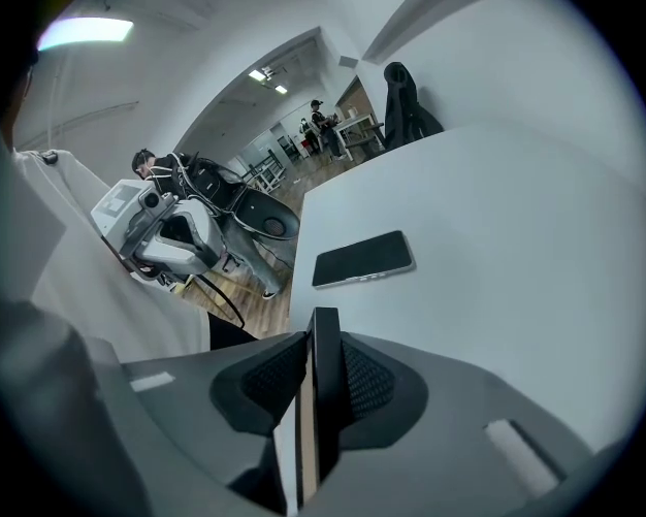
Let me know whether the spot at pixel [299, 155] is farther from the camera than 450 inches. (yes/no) no
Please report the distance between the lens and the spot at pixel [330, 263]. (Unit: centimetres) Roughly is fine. 28 centimetres
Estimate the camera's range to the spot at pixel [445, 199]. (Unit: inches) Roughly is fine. 9 inches
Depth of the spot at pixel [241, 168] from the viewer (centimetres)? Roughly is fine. 491 centimetres
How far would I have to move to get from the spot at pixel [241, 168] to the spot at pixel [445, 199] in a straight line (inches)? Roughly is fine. 257 inches
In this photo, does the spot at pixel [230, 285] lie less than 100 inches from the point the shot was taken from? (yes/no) yes
